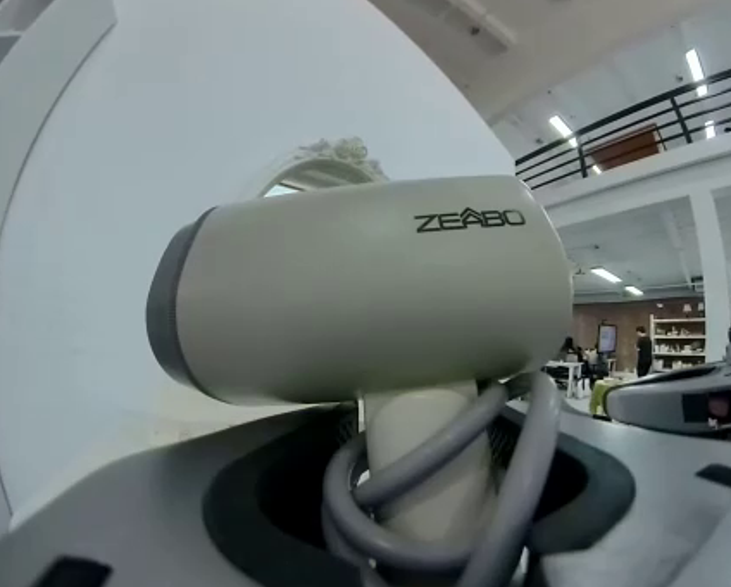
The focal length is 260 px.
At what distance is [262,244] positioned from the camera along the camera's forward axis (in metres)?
0.085

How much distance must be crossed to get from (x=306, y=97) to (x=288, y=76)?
0.320 feet

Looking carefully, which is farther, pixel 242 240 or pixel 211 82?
pixel 211 82

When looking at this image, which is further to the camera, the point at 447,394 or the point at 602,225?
the point at 602,225

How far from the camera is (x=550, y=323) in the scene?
71mm

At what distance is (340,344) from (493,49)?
5492mm

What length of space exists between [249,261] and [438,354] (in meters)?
0.067

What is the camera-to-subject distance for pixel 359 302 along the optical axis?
7.6 cm

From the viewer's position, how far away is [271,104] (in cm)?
66.1

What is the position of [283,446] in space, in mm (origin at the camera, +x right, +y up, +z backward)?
(-26, -46, -75)

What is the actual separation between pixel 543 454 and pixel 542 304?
44 millimetres

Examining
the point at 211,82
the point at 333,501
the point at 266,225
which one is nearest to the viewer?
the point at 333,501

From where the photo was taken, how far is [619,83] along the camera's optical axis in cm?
217.8

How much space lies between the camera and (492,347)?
75mm

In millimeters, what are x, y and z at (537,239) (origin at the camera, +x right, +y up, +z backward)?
(55, 18, -72)

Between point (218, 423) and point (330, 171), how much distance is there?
69.9cm

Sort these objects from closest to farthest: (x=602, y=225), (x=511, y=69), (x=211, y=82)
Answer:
(x=211, y=82) < (x=602, y=225) < (x=511, y=69)

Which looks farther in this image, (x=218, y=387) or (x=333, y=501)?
(x=218, y=387)

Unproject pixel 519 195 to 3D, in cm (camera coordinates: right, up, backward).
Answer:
(5.5, 3.6, -7.9)

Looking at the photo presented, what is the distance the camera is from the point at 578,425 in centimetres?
6.3

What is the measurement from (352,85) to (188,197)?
0.638 meters

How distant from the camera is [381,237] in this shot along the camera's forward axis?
0.079 metres

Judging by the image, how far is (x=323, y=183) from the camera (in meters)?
0.741
